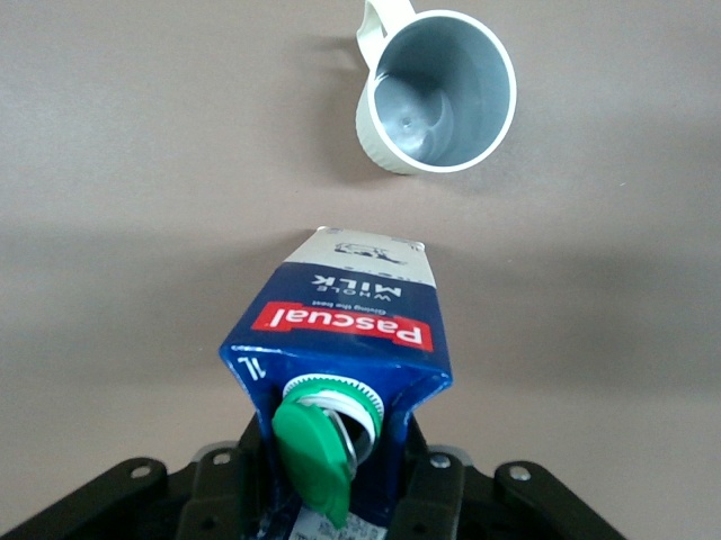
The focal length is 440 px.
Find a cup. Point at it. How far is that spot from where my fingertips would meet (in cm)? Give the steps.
Where the fingertips would meet: at (336, 439), depth ≈ 16.4 cm
Cup: at (436, 106), depth ≈ 32.6 cm
Ahead = object depth - fingertip depth = 32.6 - 16.4 = 16.2 cm
Right of the fingertips ≈ 6.5 cm
Down from the fingertips ≈ -18.9 cm
Distance = √(ahead² + right² + down²) = √(16.2² + 6.5² + (-18.9)²) = 25.7 cm
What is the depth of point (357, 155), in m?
0.32
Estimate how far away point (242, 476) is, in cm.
10.7
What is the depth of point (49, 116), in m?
0.30
